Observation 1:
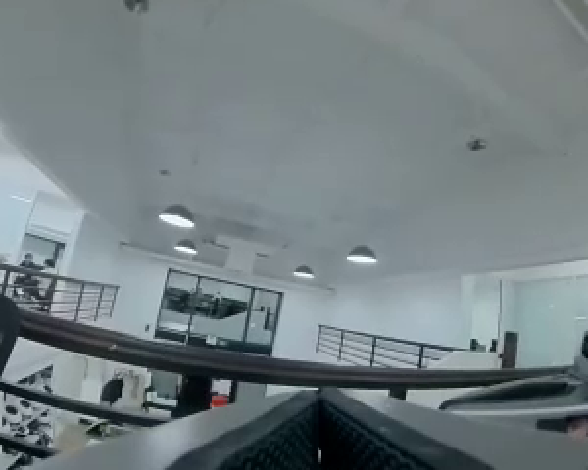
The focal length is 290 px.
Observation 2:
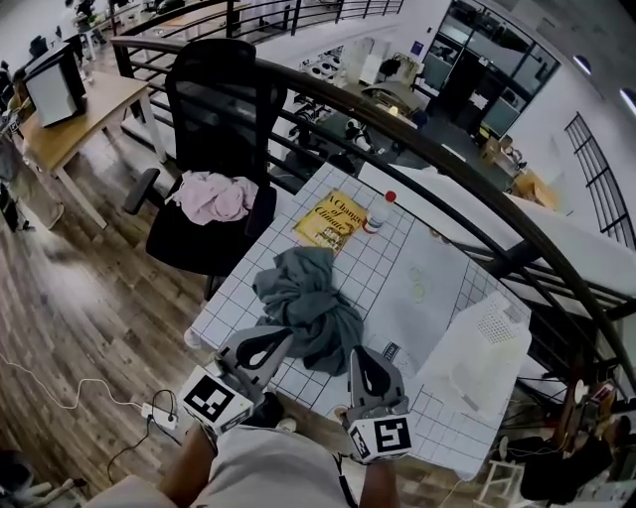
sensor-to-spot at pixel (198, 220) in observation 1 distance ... 6.94 m
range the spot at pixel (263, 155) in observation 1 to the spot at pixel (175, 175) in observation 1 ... 1.93 m
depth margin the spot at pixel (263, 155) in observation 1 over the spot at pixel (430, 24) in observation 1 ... 2.34 m
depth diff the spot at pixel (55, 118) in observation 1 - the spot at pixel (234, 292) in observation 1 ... -4.80 m
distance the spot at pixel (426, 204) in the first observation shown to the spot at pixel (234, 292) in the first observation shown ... 5.04 m
